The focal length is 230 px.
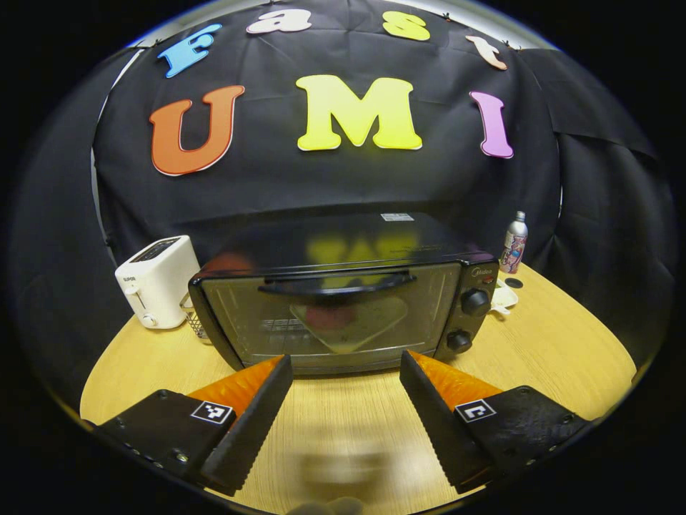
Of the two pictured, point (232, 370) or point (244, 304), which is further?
point (232, 370)

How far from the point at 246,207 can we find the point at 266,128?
235mm

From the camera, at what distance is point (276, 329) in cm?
21.8

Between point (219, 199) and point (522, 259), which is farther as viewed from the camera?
point (522, 259)

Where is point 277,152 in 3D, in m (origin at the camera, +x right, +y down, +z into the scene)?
(-0.161, -0.292, 0.491)

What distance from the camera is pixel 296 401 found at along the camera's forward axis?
0.228 metres

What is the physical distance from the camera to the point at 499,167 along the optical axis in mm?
560

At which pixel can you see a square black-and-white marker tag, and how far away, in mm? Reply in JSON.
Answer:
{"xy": [211, 412], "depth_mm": 59}

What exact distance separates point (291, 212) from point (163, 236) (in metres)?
0.386

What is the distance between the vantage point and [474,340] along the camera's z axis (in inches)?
11.88

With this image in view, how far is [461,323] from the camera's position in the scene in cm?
22.7

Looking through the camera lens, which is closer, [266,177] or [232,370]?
[232,370]

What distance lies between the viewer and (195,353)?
28.9cm

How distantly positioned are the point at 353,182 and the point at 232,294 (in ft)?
1.471

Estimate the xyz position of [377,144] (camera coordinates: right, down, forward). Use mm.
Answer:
(87, -332, 517)

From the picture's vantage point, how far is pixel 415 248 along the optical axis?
22.6cm

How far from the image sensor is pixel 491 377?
228 millimetres

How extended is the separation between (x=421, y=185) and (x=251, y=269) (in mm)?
527
